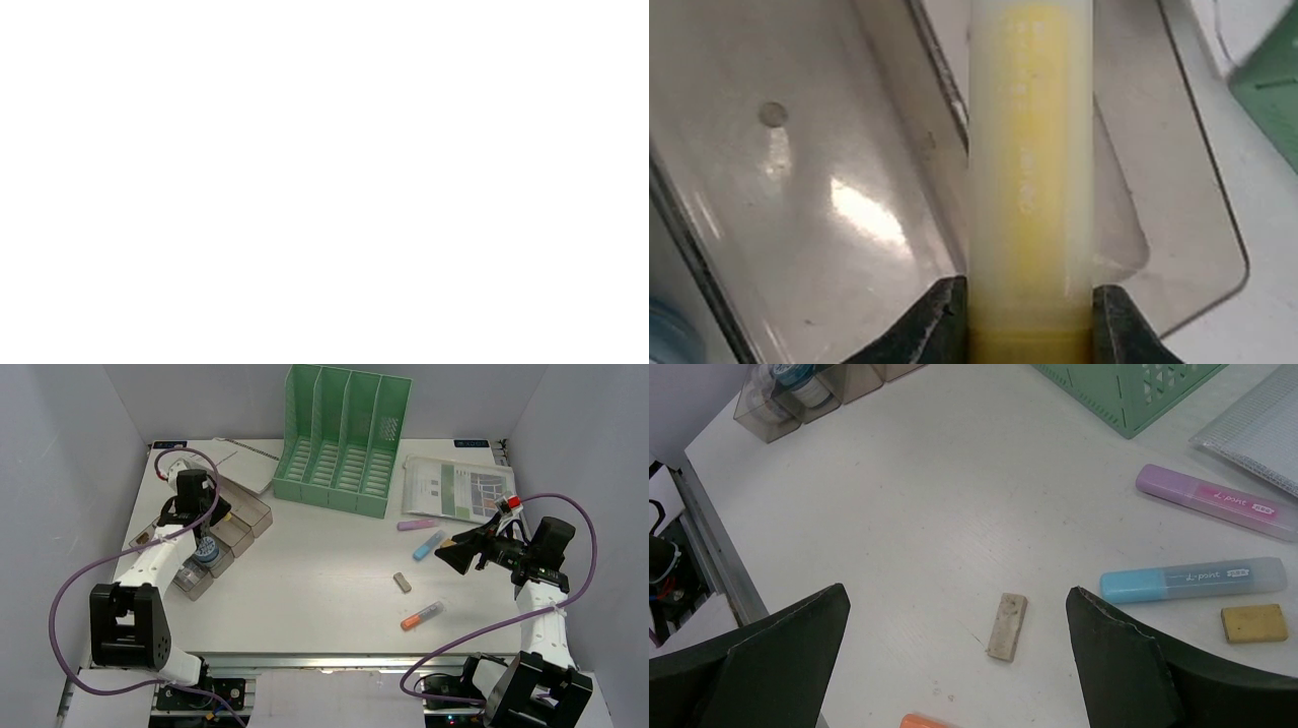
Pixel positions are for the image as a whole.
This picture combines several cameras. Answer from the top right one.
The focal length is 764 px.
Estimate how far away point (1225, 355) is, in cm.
34.0
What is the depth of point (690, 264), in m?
0.24
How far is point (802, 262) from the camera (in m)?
0.26
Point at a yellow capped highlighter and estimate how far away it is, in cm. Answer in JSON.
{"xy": [1032, 92], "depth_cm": 13.8}
